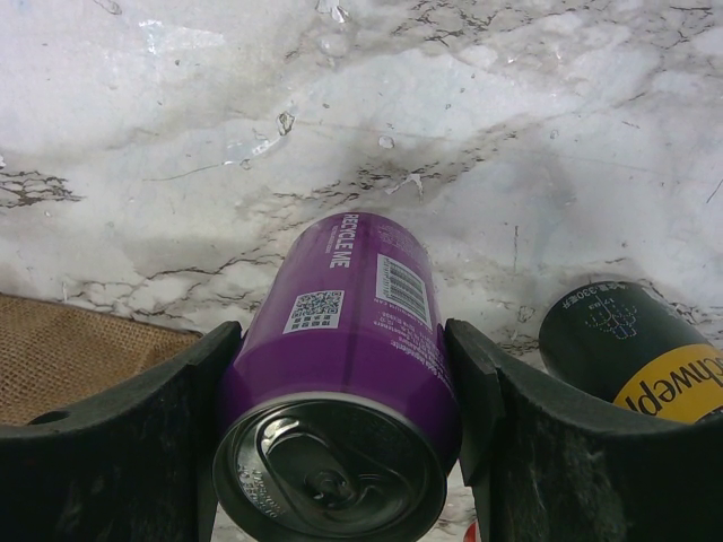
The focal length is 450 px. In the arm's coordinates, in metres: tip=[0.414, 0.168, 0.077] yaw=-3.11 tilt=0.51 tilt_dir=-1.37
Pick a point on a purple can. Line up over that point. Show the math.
Purple can: at (340, 412)
Going straight down, the gripper lands at: (343, 327)
Gap right in the image ≈ 0.006 m
Gap up in the image ≈ 0.010 m (measured parallel to the ground, though from here the point appears below the landing spot)
Image right, in the arm's axes = (cos(yaw), sin(yaw)) = (cos(-3.11), sin(-3.11)) = (-1.000, -0.032)
Image up, in the arm's axes = (-sin(yaw), cos(yaw)) = (0.032, -1.000)
Move = gap right * image right + gap up * image up = 0.006 * (-1.000, -0.032) + 0.010 * (0.032, -1.000) = (-0.006, -0.010) m
Goal = tip + move = (0.414, 0.168) + (-0.006, -0.010) = (0.408, 0.158) m
Length of the move = sqrt((-0.006)^2 + (-0.010)^2) = 0.012 m
Lined up already (within 0.02 m)? 0.012 < 0.02, so yes
